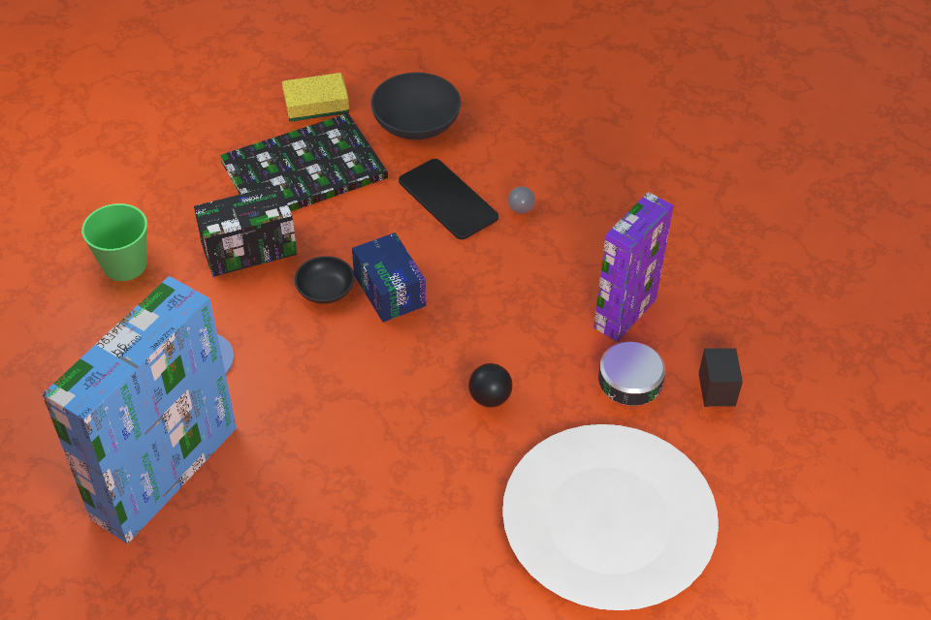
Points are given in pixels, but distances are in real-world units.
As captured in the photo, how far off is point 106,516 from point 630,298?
0.71 metres

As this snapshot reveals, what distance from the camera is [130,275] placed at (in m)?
1.89

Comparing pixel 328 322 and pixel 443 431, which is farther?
pixel 328 322

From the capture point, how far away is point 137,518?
1622mm

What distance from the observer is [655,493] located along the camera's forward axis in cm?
167.9

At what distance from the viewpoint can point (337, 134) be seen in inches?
81.57

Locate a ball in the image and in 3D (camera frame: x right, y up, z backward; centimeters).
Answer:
[521,200], at (8.0, 15.8, -195.8)

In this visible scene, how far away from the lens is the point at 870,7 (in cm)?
230.6

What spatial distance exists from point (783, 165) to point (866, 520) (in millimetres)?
620

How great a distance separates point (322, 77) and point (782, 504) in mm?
970

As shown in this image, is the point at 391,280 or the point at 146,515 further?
the point at 391,280

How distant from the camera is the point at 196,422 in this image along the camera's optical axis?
5.387 feet

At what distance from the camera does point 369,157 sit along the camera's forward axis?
2.04 m

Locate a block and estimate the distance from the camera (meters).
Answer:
(720, 377), 1.734 meters

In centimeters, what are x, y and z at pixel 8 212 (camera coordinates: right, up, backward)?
(-66.4, 14.1, -197.8)

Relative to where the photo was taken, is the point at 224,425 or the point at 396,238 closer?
the point at 224,425

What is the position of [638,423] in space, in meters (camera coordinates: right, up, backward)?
(0.222, -0.146, -1.751)

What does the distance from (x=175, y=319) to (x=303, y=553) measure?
32.7 centimetres

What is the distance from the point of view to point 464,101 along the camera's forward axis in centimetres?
214.3
